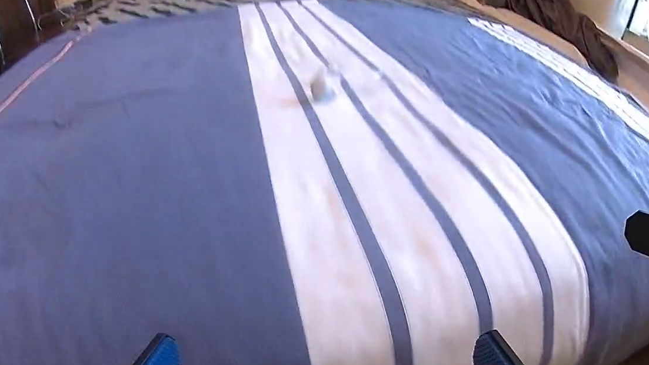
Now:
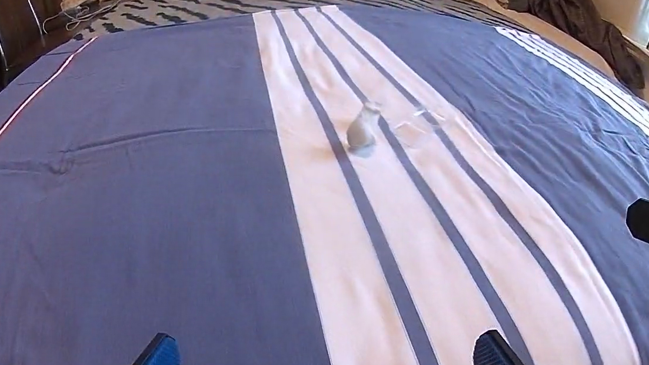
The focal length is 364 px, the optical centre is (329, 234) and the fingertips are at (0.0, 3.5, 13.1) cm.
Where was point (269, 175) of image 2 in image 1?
[246, 127]
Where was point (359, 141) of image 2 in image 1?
[321, 94]
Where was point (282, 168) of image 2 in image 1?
[257, 121]
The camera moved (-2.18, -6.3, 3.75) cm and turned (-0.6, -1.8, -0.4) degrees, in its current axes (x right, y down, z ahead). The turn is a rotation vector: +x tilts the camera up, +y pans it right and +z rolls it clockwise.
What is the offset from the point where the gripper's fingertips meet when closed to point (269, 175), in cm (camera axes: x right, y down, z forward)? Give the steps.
Same point in image 1: (246, 127)
Lens distortion: too large to triangulate
Estimated depth ~ 27.0 cm
Right of the camera = (x - centre x) * depth / focal length = (269 - 329) * 27.0 / 364 = -4.5 cm
Down from the camera = (y - centre y) * depth / focal length = (175 - 234) * 27.0 / 364 = -4.4 cm
From the fingertips = (right, down, depth) - fingertips = (-4.5, -4.4, 27.0) - (0.0, 3.5, 13.1) = (-4.5, -7.9, 13.9) cm
If I closed now, would that point be between the fingertips? no
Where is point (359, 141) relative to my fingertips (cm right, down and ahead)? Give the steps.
Same point in image 1: (321, 94)
Lens distortion: too large to triangulate
Estimated depth ~ 29.1 cm
Right of the camera ~ 2.4 cm
Down from the camera ~ -7.6 cm
From the fingertips = (right, down, depth) - fingertips = (2.4, -7.6, 29.1) - (0.0, 3.5, 13.1) = (2.4, -11.1, 16.0) cm
If I closed now, would that point be between the fingertips? no
